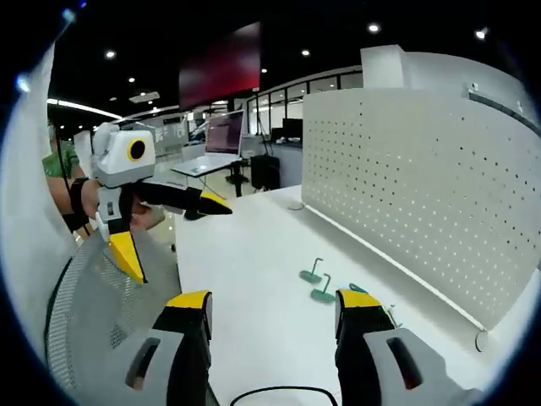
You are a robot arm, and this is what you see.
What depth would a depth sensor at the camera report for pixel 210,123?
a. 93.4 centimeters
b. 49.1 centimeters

a.

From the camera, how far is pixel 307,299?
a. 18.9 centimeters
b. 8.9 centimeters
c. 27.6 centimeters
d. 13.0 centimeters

c.

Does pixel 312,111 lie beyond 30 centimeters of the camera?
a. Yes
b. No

a.

